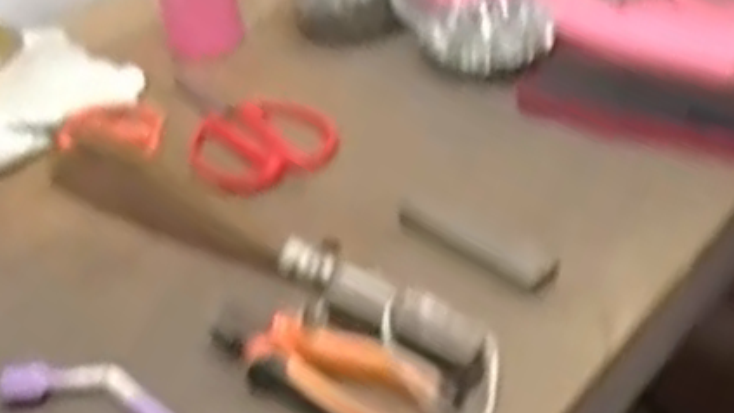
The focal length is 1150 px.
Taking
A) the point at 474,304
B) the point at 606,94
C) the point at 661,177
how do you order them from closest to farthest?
1. the point at 474,304
2. the point at 661,177
3. the point at 606,94

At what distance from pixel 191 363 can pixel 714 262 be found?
1.060ft

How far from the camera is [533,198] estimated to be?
2.382 feet

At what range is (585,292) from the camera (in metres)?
0.656

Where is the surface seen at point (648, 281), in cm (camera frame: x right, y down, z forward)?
(16.0, 4.3, 65.9)

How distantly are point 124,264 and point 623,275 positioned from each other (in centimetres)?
30.4

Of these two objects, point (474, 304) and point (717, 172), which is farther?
point (717, 172)

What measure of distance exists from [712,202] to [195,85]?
0.396 metres

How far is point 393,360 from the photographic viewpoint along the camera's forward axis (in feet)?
1.974

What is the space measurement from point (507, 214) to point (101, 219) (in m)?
0.265

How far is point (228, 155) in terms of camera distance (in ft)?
2.587

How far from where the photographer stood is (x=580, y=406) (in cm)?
60.9

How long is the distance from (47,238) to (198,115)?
6.67 inches

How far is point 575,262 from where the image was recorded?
67.3 cm

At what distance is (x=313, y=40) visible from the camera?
0.902m

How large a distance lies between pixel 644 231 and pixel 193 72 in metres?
0.386

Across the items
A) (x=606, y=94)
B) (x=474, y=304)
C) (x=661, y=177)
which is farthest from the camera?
(x=606, y=94)

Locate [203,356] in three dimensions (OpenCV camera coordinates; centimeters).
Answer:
(-9.1, 8.4, 63.8)

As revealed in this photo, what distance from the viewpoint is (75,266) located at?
2.339 ft

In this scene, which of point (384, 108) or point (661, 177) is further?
point (384, 108)

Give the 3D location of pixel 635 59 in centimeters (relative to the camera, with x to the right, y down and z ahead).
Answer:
(19.8, -10.8, 85.3)

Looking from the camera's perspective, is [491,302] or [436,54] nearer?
[491,302]

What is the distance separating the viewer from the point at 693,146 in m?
0.765
